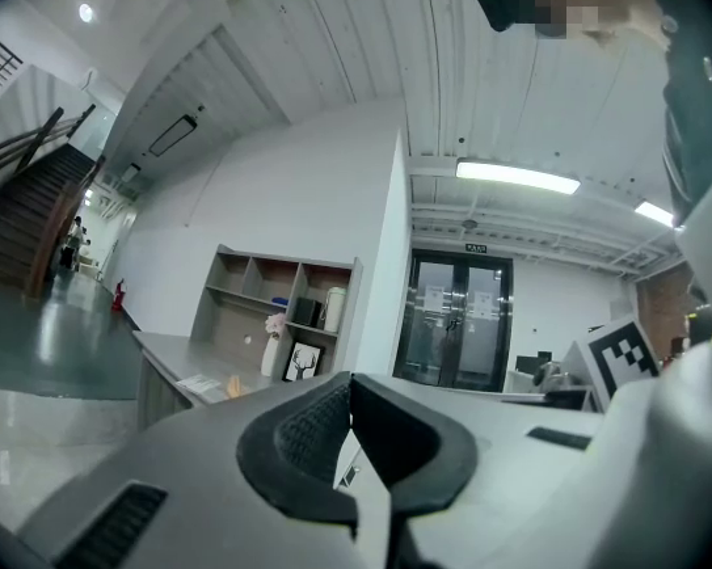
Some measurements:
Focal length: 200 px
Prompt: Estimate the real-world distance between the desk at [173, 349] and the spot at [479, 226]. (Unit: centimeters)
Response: 385.2 centimeters

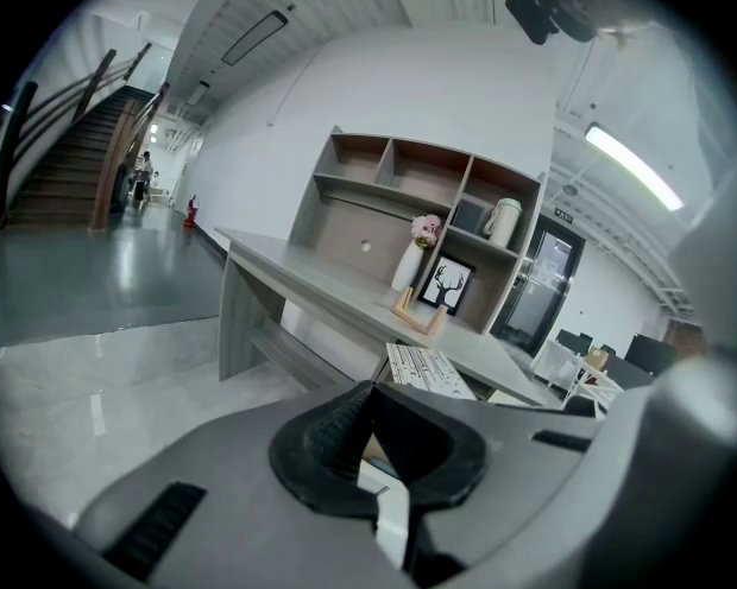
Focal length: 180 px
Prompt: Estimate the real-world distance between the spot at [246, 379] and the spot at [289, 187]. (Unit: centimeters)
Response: 117.4 centimeters

